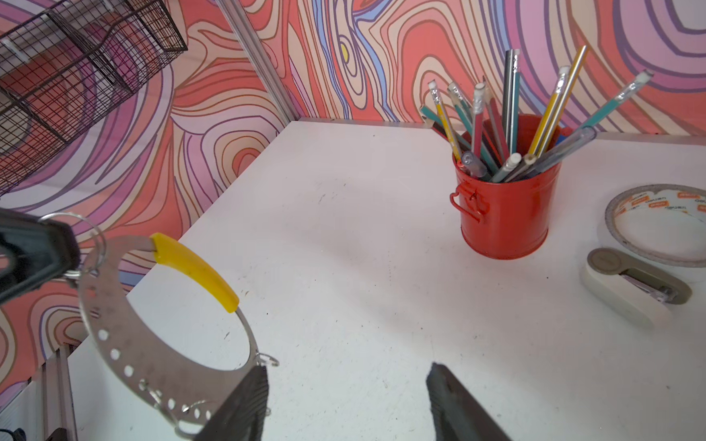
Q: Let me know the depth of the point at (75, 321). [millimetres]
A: 544
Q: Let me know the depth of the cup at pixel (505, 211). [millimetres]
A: 259
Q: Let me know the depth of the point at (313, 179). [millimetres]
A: 558
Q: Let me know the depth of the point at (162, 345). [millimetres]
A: 115
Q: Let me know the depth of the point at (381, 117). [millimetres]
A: 619
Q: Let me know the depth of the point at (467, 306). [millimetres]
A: 298
